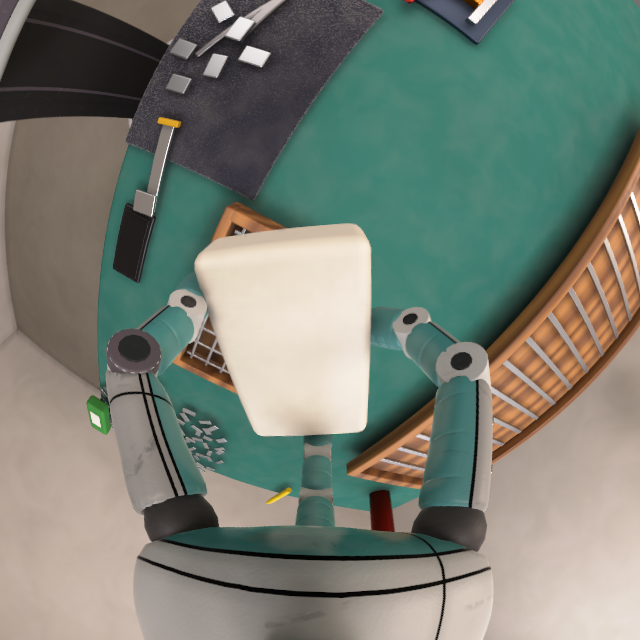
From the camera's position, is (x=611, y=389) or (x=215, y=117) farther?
(x=611, y=389)

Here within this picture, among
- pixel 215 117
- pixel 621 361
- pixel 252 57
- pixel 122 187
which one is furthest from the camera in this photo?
pixel 621 361

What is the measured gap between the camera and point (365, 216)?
11.70 inches

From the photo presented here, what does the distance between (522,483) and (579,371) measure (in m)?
1.458

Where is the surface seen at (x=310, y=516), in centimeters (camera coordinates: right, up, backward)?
(-0.4, -7.6, -8.8)

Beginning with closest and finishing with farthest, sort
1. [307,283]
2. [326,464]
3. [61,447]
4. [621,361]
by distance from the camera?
[307,283] < [326,464] < [621,361] < [61,447]

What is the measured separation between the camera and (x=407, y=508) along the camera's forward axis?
192.6cm

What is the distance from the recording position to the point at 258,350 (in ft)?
0.332

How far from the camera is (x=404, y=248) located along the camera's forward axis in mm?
316

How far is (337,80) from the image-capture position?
8.35 inches

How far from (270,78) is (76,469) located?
7.259 feet

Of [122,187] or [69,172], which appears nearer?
[122,187]

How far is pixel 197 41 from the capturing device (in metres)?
0.170

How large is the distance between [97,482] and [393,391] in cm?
200.1

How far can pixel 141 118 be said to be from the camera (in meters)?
0.217

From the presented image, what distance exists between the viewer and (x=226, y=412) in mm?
497

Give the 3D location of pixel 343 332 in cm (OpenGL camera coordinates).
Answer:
(0.8, -0.4, -9.7)

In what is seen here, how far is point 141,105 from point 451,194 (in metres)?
0.391

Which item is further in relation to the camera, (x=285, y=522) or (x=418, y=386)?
(x=285, y=522)

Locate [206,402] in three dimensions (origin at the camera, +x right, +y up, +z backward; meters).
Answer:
(-0.220, -0.160, -0.484)

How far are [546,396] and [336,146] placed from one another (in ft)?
1.909

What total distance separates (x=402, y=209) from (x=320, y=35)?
0.225m

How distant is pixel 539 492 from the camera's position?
41.67 inches
